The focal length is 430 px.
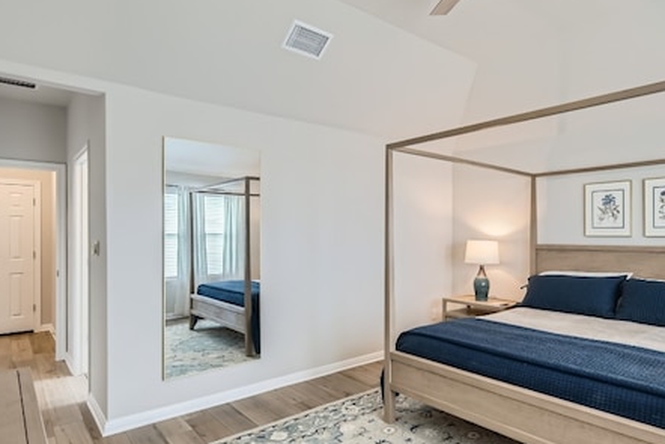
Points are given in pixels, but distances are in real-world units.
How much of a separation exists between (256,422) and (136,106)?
2292 millimetres

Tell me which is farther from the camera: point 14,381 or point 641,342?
point 641,342

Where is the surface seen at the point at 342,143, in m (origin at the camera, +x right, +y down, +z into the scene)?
(0.12, -0.73, 4.13)

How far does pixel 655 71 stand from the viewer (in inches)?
118

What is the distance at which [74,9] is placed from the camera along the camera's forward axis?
8.59 ft

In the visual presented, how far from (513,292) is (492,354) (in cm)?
228

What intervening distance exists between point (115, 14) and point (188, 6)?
396 mm

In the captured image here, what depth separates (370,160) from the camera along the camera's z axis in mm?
4344

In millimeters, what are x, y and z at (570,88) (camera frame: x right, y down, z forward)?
(2038, -1141, 3470)

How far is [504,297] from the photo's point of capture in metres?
4.37

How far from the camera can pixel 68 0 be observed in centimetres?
257

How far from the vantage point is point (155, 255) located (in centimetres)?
319

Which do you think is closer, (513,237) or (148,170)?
(148,170)

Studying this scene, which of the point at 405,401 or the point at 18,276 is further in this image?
the point at 18,276

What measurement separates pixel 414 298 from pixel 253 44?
9.77ft

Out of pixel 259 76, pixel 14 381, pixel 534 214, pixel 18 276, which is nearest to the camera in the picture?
pixel 14 381

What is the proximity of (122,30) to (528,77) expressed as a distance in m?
3.08

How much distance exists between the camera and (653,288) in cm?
285

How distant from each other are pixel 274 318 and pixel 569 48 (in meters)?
3.26

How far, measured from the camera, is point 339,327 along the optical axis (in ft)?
13.4

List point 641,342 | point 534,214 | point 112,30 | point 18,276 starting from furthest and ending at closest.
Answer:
1. point 18,276
2. point 534,214
3. point 112,30
4. point 641,342

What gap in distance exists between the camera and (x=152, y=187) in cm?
318

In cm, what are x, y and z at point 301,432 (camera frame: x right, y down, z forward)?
(-19, 137, 278)
